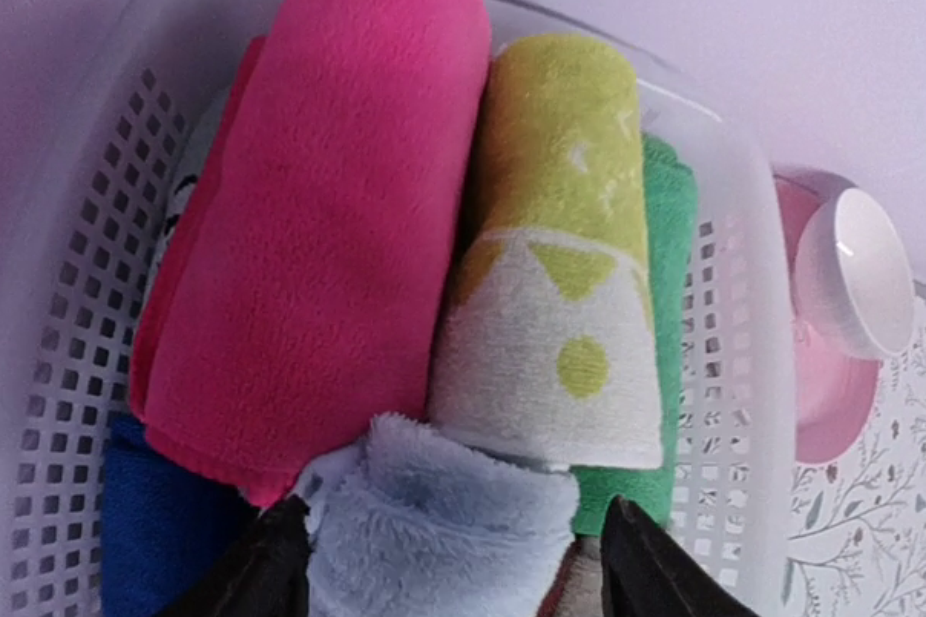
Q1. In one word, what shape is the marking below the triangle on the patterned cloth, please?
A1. Circle

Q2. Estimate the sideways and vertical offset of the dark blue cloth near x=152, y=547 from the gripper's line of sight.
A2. left 0.096 m, then down 0.051 m

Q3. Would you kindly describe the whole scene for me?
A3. A pale plastic container with perforated sides holds several folded or rolled cloths in a mix of colours. Two dark gripper fingers reach in from the bottom edge of the view. To the right of the container are a white, round-rimmed object and something pink, near a white surface with a branching pattern.

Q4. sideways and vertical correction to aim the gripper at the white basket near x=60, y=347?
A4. left 0.119 m, then up 0.010 m

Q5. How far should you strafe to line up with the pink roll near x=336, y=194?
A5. left 0.027 m

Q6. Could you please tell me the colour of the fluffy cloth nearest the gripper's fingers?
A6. The fluffy cloth nearest the gripper's fingers is pale blue.

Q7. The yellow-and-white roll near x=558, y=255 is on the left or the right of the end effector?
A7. right

